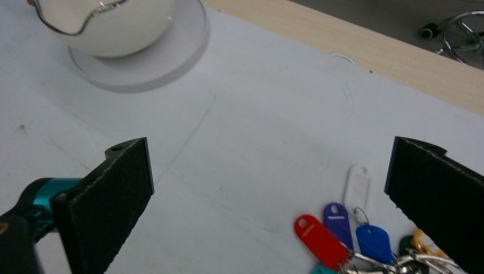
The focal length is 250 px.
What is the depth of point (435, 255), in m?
0.193
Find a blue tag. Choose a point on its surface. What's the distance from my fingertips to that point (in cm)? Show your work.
Where the fingertips would meet: pixel (261, 151), depth ≈ 11.2 cm
Blue tag: pixel (373, 239), depth ≈ 17.9 cm
Forward = object depth - fingertip depth = 17.9 - 11.2 = 6.7 cm
Right of the fingertips ≈ 8.7 cm
Down from the fingertips ≈ 6.8 cm
Straight-line distance = sqrt(forward^2 + right^2 + down^2) = sqrt(6.7^2 + 8.7^2 + 6.8^2) = 12.9 cm
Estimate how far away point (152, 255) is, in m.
0.207
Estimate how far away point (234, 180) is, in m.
0.229
